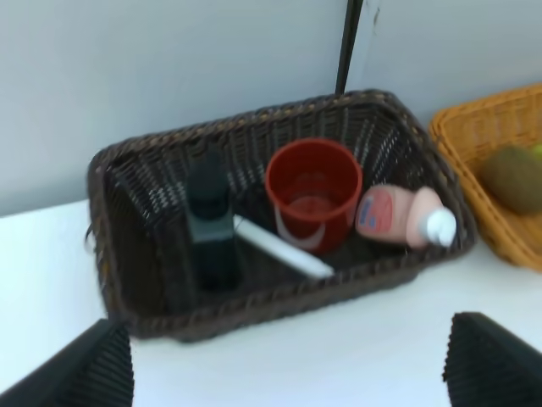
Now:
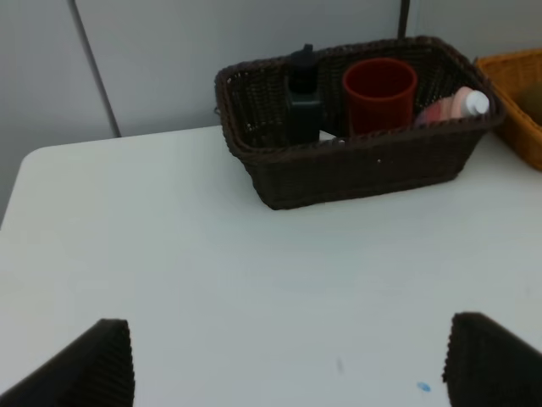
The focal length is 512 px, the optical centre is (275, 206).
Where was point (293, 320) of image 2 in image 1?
out of view
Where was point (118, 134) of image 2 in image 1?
out of view
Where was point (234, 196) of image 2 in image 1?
hidden
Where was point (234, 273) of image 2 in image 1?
out of view
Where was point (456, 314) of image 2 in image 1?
on the gripper
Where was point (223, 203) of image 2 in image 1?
hidden
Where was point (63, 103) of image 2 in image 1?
out of view
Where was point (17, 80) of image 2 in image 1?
out of view
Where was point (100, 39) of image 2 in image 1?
out of view
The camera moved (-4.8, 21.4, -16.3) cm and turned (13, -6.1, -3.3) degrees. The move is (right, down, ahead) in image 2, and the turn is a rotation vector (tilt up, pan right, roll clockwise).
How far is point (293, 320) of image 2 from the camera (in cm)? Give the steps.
Same point in image 1: out of view, so can't triangulate
Depth ≈ 48.4 cm
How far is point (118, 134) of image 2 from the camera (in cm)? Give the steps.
Same point in image 1: out of view, so can't triangulate
Depth ≈ 72.2 cm
